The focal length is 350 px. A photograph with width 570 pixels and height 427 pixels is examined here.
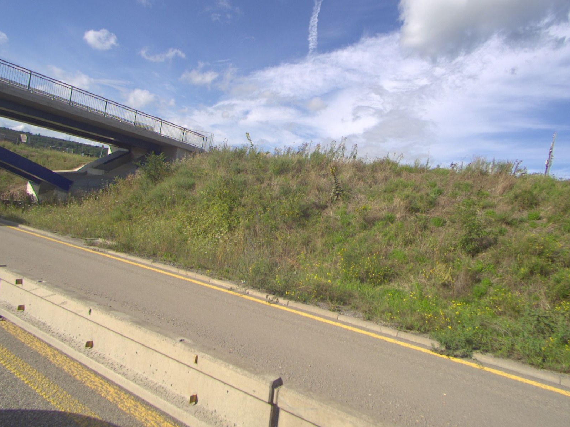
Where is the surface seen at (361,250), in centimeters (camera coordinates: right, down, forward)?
(208, 96, 941)

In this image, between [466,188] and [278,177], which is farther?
[278,177]

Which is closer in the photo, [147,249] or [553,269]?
[553,269]

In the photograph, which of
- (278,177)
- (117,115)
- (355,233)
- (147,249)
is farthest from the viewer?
(117,115)

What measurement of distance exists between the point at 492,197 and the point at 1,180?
42370 millimetres

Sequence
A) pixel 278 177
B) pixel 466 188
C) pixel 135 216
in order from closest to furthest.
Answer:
pixel 466 188 → pixel 135 216 → pixel 278 177

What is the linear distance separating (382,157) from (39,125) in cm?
3015

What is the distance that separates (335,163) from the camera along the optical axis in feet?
53.2

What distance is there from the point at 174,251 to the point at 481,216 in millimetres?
9173

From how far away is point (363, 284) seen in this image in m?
8.23

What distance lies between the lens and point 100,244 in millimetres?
10510

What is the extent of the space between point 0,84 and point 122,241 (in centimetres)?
1923

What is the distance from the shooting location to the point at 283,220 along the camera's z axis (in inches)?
471

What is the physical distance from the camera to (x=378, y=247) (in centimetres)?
978

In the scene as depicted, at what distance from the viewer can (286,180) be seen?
51.7ft

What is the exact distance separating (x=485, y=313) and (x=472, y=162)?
9072 mm

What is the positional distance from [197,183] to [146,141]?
19253 millimetres

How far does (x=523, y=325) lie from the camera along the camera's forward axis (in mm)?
5637

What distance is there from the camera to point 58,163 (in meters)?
38.3

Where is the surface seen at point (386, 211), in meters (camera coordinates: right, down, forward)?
(3.40, -0.05, 11.69)

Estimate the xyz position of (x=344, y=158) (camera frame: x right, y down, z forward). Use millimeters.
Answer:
(2793, -2460, 16407)

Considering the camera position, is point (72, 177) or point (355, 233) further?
point (72, 177)

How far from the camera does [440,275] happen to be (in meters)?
8.24
